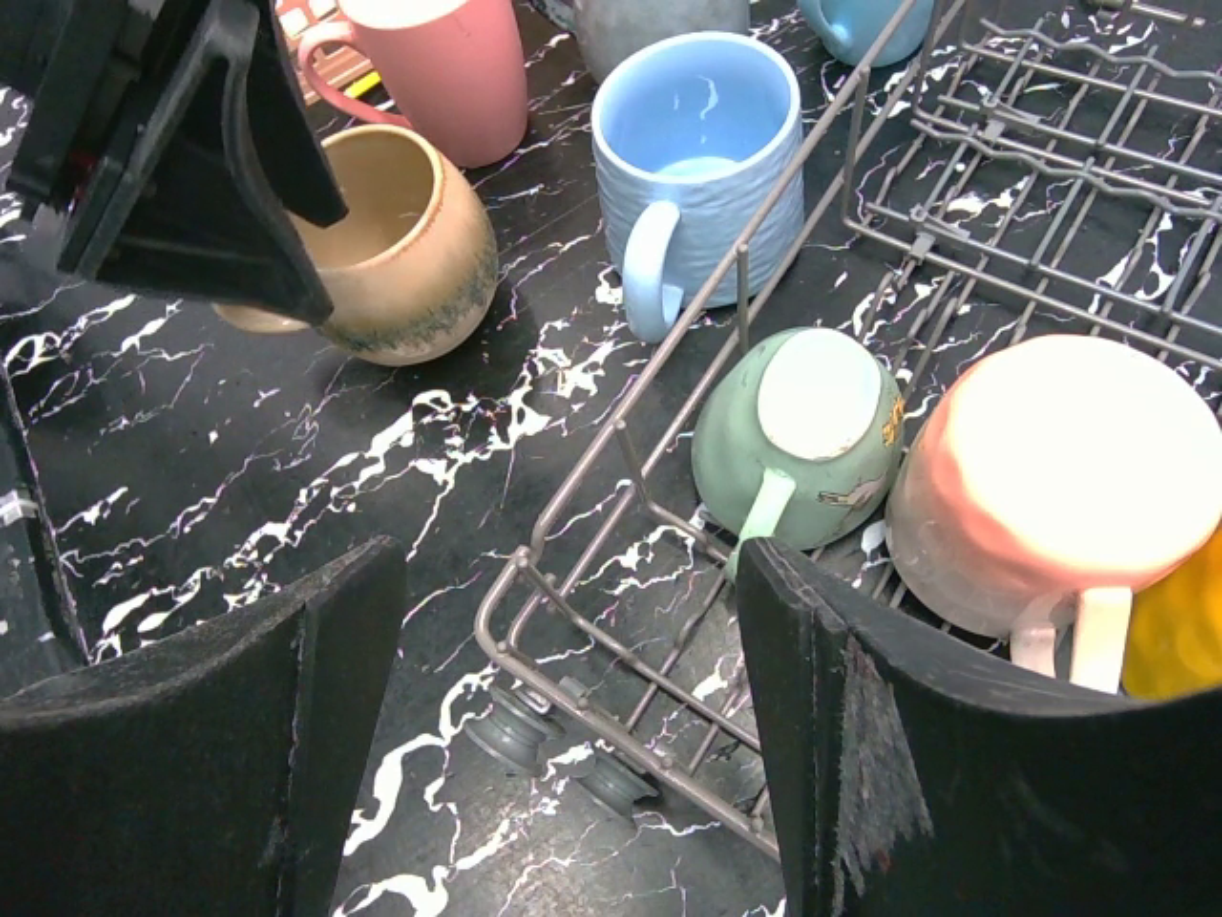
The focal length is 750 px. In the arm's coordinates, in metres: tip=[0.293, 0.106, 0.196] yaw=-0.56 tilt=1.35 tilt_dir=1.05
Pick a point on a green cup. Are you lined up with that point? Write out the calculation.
Green cup: at (799, 430)
Where the gripper would land if it went straight down: (657, 698)
Offset right in the image: about 0.060 m
Offset up in the image: about 0.077 m
Image right, in the arm's axes = (cos(yaw), sin(yaw)) = (cos(-0.56), sin(-0.56)) = (0.847, -0.531)
Image up, in the arm's axes = (-sin(yaw), cos(yaw)) = (0.531, 0.847)
Move = offset right * image right + offset up * image up = 0.060 * (0.847, -0.531) + 0.077 * (0.531, 0.847) = (0.092, 0.033) m
Goal = tip + move = (0.293, 0.106) + (0.092, 0.033) = (0.385, 0.139) m
Length of the move = sqrt(0.092^2 + 0.033^2) = 0.098 m
Lined up (within 0.02 m)? 0.098 >= 0.02, so no
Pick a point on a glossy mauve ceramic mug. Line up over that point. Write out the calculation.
Glossy mauve ceramic mug: at (1058, 486)
Where the gripper would land if it went straight down: (657, 698)
Offset right in the image: about 0.128 m
Offset up in the image: about 0.038 m
Image right, in the arm's axes = (cos(yaw), sin(yaw)) = (cos(-0.56), sin(-0.56)) = (0.847, -0.531)
Image up, in the arm's axes = (-sin(yaw), cos(yaw)) = (0.531, 0.847)
Move = offset right * image right + offset up * image up = 0.128 * (0.847, -0.531) + 0.038 * (0.531, 0.847) = (0.129, -0.036) m
Goal = tip + move = (0.293, 0.106) + (0.129, -0.036) = (0.422, 0.070) m
Length of the move = sqrt(0.129^2 + (-0.036)^2) = 0.134 m
Already lined up (within 0.02 m)? 0.134 >= 0.02, so no
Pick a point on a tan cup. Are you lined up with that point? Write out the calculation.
Tan cup: at (405, 266)
Where the gripper would land if it went straight down: (657, 698)
Offset right in the image: about -0.094 m
Offset up in the image: about 0.168 m
Image right, in the arm's axes = (cos(yaw), sin(yaw)) = (cos(-0.56), sin(-0.56)) = (0.847, -0.531)
Image up, in the arm's axes = (-sin(yaw), cos(yaw)) = (0.531, 0.847)
Move = offset right * image right + offset up * image up = -0.094 * (0.847, -0.531) + 0.168 * (0.531, 0.847) = (0.010, 0.192) m
Goal = tip + move = (0.293, 0.106) + (0.010, 0.192) = (0.303, 0.298) m
Length of the move = sqrt(0.010^2 + 0.192^2) = 0.192 m
Lined up (within 0.02 m)? 0.192 >= 0.02, so no
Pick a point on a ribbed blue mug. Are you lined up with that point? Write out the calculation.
Ribbed blue mug: at (697, 115)
Where the gripper would land if it went straight down: (657, 698)
Offset right in the image: about 0.036 m
Offset up in the image: about 0.267 m
Image right, in the arm's axes = (cos(yaw), sin(yaw)) = (cos(-0.56), sin(-0.56)) = (0.847, -0.531)
Image up, in the arm's axes = (-sin(yaw), cos(yaw)) = (0.531, 0.847)
Move = offset right * image right + offset up * image up = 0.036 * (0.847, -0.531) + 0.267 * (0.531, 0.847) = (0.172, 0.207) m
Goal = tip + move = (0.293, 0.106) + (0.172, 0.207) = (0.465, 0.313) m
Length of the move = sqrt(0.172^2 + 0.207^2) = 0.269 m
Lined up (within 0.02 m)? 0.269 >= 0.02, so no
